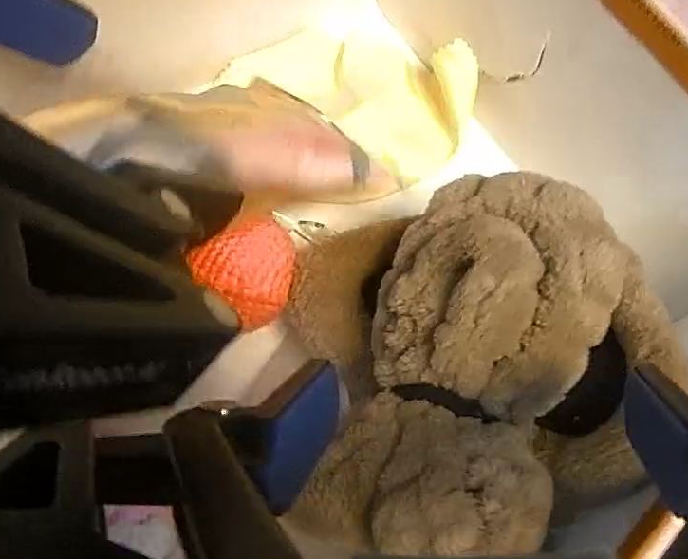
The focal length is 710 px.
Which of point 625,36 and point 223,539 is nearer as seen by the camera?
point 223,539

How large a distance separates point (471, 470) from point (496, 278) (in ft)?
0.16

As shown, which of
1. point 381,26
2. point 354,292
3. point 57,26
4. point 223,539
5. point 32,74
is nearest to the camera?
point 223,539

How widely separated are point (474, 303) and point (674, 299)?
0.13m

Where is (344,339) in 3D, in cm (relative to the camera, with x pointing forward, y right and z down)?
(23.6, 0.0, 2.0)

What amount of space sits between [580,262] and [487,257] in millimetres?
26

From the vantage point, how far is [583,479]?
0.18 meters

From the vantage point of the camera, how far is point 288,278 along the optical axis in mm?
239

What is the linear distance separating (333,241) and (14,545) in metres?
0.18

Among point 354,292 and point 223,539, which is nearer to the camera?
point 223,539

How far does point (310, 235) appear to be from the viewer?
0.26 m

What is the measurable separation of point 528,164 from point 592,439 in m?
0.15

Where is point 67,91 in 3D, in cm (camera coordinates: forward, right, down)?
(21.4, -9.2, -5.8)

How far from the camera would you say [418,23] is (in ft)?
0.97

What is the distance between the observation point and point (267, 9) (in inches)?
10.20

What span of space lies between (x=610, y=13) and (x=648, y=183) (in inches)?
2.61

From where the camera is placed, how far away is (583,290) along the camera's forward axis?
0.591ft

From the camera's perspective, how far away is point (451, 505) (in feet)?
0.55

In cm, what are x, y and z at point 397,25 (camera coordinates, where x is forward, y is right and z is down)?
(31.0, 2.2, -11.6)

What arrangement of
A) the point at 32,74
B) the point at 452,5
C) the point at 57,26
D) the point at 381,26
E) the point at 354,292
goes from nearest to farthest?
the point at 57,26, the point at 32,74, the point at 354,292, the point at 452,5, the point at 381,26

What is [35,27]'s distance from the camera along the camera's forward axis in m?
0.15

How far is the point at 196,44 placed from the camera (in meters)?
0.25

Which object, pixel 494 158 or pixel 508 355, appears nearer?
pixel 508 355
